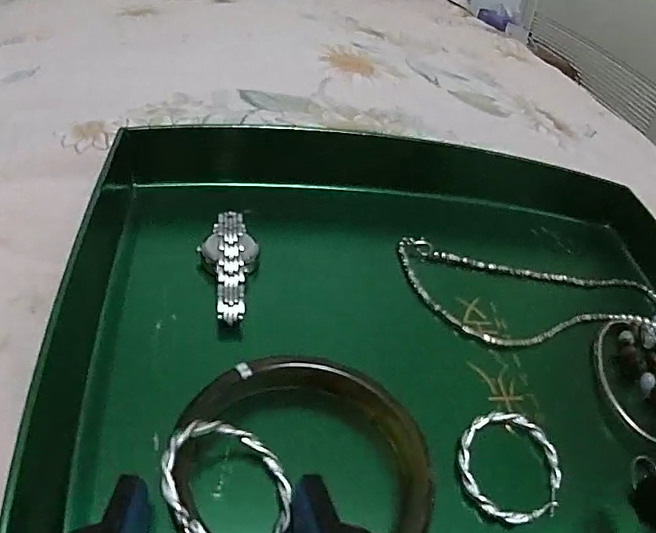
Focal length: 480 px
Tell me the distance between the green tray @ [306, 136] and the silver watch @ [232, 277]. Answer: 9.2 cm.
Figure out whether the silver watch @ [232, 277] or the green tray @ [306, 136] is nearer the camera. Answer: The silver watch.
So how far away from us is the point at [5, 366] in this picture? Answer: 12.9 cm.
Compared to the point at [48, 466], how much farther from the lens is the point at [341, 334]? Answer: 7.3 cm.
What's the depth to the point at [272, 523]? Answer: 11.3 cm.
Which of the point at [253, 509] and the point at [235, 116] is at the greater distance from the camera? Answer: The point at [235, 116].
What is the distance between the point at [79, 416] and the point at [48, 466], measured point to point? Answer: 2.6 cm.
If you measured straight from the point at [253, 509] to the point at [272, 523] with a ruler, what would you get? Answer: 0.6 cm.
